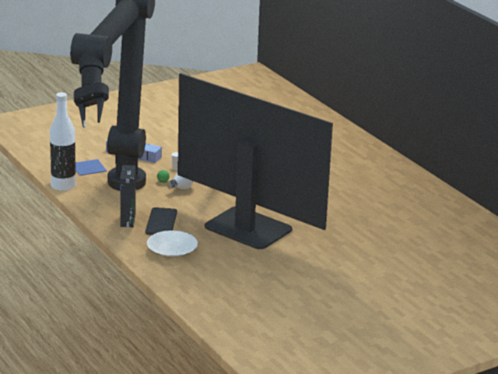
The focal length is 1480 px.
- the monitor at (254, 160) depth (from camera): 4.20m.
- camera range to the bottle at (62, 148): 4.45m.
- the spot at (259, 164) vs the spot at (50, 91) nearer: The spot at (259, 164).
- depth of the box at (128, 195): 4.28m.
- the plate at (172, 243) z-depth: 4.24m.
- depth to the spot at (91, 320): 5.32m.
